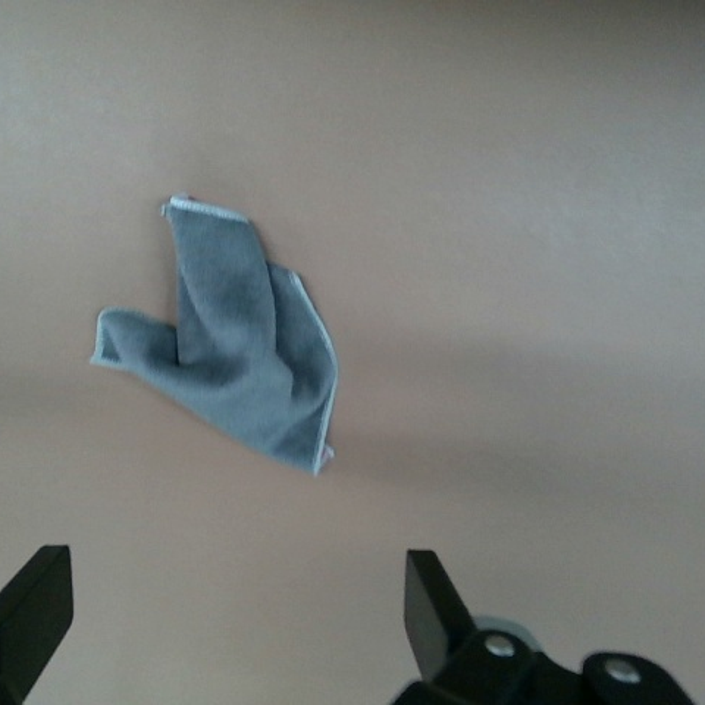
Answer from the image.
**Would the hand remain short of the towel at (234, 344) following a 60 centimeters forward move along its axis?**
no

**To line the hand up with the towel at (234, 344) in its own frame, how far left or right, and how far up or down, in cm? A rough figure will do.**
You'd move 2 centimeters left and 4 centimeters up.

